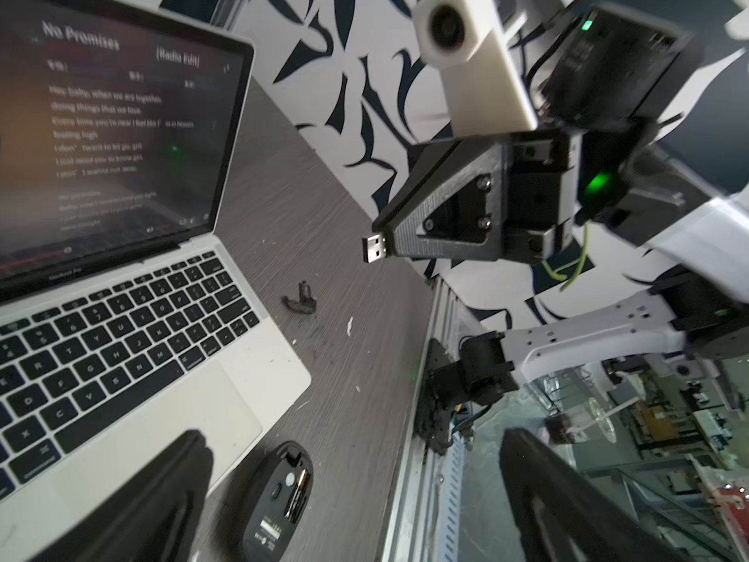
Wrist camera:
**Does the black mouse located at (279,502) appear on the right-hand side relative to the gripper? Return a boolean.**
false

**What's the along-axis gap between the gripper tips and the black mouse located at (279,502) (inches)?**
4.1

